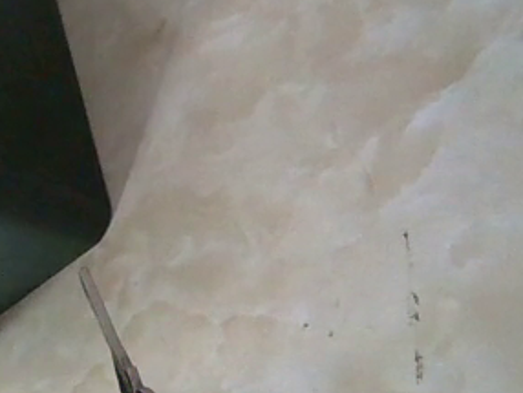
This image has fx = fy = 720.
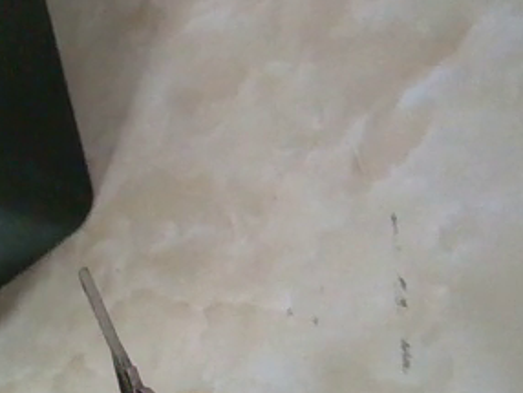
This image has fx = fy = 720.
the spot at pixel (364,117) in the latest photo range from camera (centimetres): 20.0
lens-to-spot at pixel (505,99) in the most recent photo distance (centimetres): 18.0
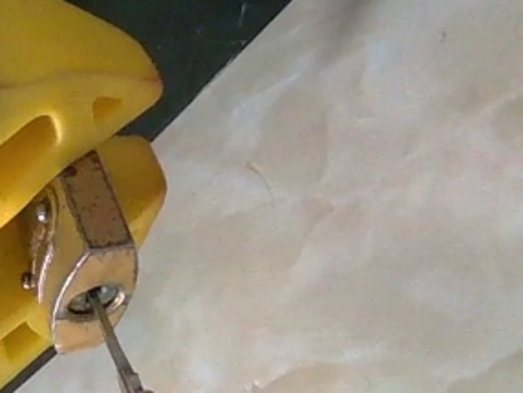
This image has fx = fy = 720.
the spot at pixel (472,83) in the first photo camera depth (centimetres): 19.7
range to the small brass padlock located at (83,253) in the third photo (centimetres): 9.9
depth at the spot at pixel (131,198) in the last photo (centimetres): 13.3
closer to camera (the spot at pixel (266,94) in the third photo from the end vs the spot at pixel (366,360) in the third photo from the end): spot at pixel (366,360) in the third photo from the end
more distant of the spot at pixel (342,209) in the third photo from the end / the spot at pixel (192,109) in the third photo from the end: spot at pixel (192,109) in the third photo from the end
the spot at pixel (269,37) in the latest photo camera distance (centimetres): 17.2
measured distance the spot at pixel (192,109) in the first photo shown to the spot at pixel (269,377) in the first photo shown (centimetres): 9.6
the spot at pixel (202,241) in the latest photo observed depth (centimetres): 16.5
